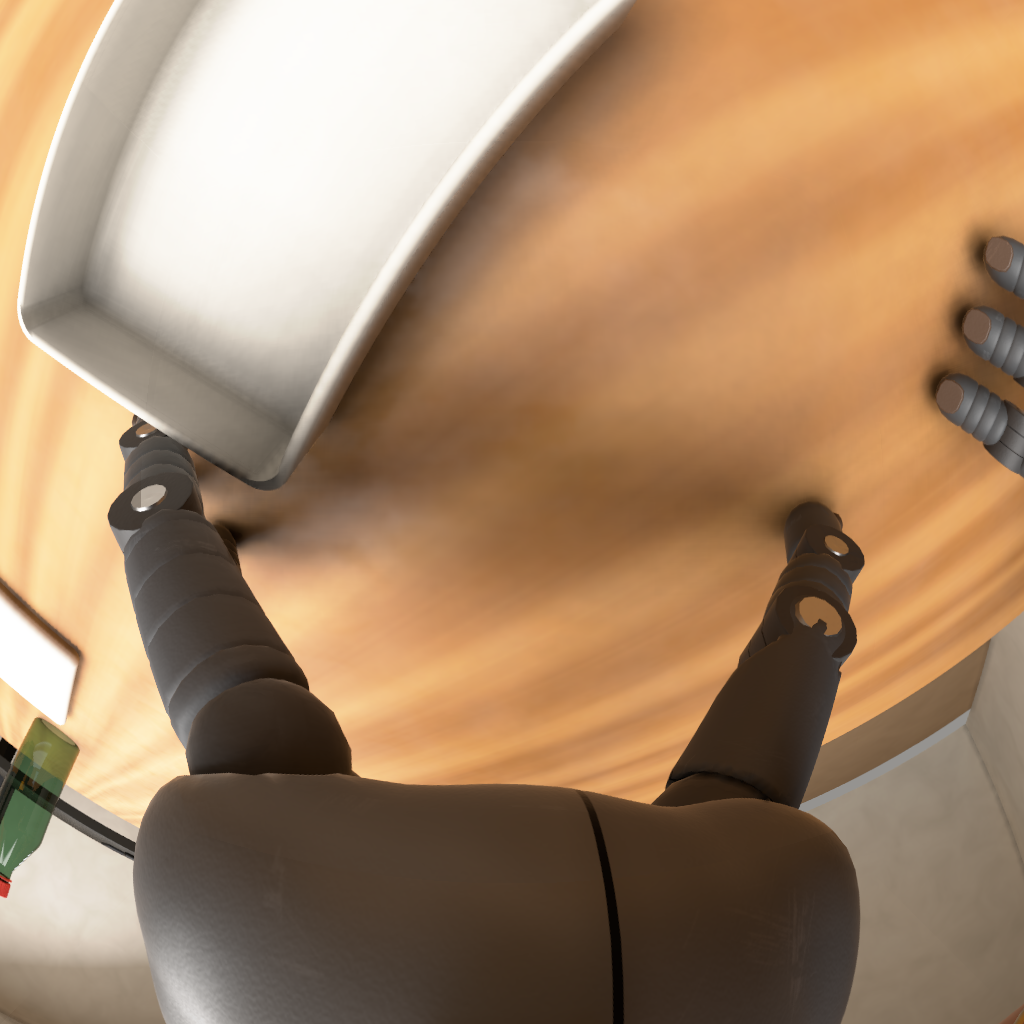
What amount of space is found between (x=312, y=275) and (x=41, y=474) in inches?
6.04

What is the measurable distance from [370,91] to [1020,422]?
0.180 meters

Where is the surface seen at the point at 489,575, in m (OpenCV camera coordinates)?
(-0.007, 0.020, 0.146)

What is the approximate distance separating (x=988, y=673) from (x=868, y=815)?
1627mm

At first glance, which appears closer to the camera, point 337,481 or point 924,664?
point 337,481

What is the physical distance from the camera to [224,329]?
0.096 metres

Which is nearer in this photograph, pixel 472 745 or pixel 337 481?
pixel 337 481

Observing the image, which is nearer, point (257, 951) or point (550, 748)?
point (257, 951)

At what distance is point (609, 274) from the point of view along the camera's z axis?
9.3 centimetres

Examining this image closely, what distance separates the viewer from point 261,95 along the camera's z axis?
0.208ft

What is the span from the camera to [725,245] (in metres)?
0.087

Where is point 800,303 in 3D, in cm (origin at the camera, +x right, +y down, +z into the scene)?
(7.1, -5.1, 9.4)

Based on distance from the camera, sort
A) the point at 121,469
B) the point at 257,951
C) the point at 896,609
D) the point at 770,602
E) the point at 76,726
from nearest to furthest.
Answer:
the point at 257,951 < the point at 770,602 < the point at 121,469 < the point at 896,609 < the point at 76,726

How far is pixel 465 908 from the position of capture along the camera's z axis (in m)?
0.023

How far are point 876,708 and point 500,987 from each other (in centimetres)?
32.1

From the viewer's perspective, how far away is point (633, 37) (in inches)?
2.37

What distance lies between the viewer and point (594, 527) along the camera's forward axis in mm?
134

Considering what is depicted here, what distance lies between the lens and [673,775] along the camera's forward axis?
6.6 centimetres

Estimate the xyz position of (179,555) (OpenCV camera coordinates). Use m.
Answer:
(-0.046, 0.006, 0.054)

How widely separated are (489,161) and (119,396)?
0.091 m

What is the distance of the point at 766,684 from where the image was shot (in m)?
0.070

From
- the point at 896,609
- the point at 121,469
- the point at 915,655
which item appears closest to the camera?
the point at 121,469
